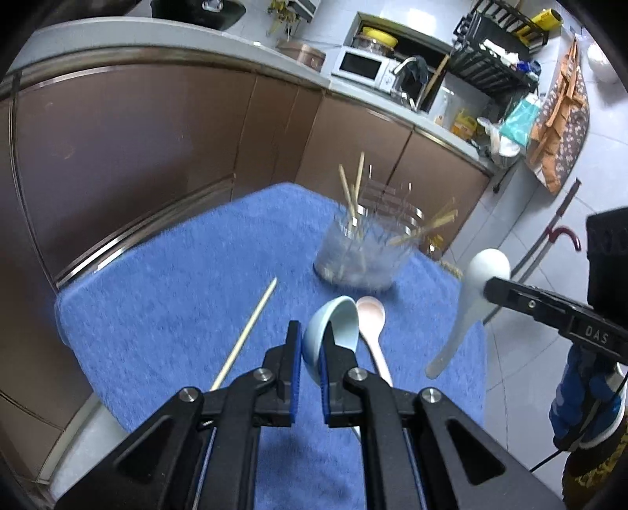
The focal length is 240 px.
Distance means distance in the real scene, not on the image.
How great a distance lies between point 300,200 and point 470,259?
87.1 cm

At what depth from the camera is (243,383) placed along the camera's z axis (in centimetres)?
7.5

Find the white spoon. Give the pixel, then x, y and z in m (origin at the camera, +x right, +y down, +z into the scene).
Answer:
(467, 302), at (0.122, 0.030, 0.157)

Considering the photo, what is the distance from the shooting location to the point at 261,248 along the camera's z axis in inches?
15.15

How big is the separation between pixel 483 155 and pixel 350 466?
1.20 metres

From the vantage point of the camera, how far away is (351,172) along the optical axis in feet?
3.66

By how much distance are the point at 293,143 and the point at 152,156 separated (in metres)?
0.72

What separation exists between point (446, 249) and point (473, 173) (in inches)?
16.98

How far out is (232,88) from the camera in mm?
422

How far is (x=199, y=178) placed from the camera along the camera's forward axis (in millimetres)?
509

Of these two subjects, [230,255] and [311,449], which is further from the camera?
[230,255]

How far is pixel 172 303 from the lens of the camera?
0.25 metres

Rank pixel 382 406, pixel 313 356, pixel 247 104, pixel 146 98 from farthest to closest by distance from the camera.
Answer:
pixel 247 104 > pixel 146 98 > pixel 313 356 > pixel 382 406

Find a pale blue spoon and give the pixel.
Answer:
[338,332]

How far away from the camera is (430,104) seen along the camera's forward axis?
116.4cm

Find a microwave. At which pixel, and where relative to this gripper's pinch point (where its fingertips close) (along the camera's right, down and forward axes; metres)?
[361, 67], offset (0.332, -1.316, 1.022)

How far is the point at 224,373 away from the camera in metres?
0.22

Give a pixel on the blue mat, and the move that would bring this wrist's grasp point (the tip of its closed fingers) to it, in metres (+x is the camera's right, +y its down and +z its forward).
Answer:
(165, 310), offset (-0.171, 0.020, 0.113)

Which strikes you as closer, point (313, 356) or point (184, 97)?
point (313, 356)

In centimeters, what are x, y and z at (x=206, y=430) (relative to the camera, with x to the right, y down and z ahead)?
(-3.5, 5.5, 6.1)

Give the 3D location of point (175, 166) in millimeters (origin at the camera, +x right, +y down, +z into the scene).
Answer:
(-279, -201, 413)
